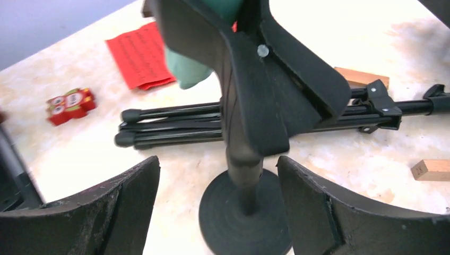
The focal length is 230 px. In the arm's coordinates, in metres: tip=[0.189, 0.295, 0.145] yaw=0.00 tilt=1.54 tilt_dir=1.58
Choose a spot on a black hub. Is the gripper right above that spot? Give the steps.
Black hub: at (238, 234)
Where the gripper would land: (219, 160)
Offset right in the image ≈ 0.005 m
Offset up in the image ≈ -0.015 m
Image right, in the arm's axes = (cos(yaw), sin(yaw)) = (cos(0.00), sin(0.00)) = (1.000, 0.000)
Image up, in the arm's axes = (-sin(yaw), cos(yaw)) = (0.000, 1.000)
Move = offset right * image right + offset up * image up = 0.005 * (1.000, 0.000) + (-0.015) * (0.000, 1.000) = (0.005, -0.015) m
Goal = tip + move = (0.189, 0.295) + (0.005, -0.015) = (0.194, 0.280) m
Length of the move = sqrt(0.005^2 + (-0.015)^2) = 0.016 m
Lined up (within 0.02 m)? 0.016 < 0.02, so yes
